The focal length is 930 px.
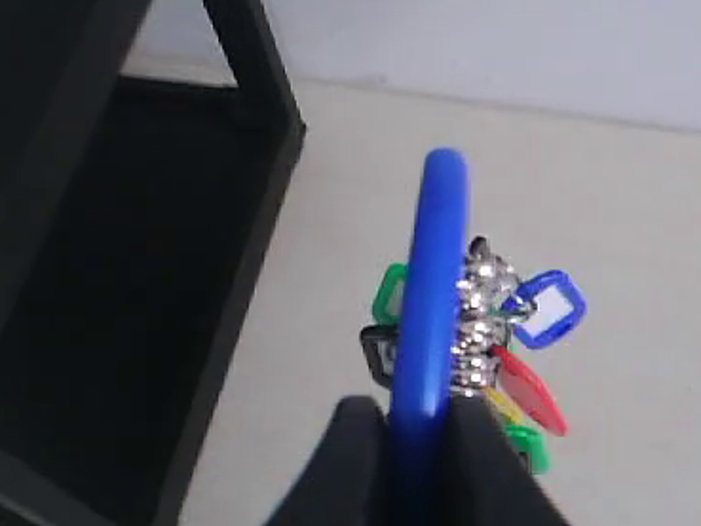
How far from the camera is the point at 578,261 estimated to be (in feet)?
1.34

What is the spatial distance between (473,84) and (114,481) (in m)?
0.24

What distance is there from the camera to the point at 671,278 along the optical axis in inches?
15.59

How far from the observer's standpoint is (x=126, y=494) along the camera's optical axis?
375mm

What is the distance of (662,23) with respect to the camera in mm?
374

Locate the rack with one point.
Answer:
[21, 179]

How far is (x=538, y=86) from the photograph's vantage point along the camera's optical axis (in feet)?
1.42

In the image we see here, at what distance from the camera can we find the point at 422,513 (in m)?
0.10

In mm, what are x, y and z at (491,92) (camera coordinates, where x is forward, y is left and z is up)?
(447, -68, 83)

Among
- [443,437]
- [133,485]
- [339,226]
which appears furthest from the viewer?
[339,226]

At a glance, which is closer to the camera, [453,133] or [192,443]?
[192,443]

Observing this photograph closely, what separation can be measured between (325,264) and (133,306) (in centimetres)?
8.6

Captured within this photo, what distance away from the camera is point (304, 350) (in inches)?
16.31

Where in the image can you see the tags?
(500, 350)

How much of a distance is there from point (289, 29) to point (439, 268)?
1.176ft

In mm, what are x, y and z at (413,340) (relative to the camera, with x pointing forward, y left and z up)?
(112, -7, -9)

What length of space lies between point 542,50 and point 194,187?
17.3cm

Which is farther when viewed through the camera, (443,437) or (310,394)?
(310,394)

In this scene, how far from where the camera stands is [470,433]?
0.10 m
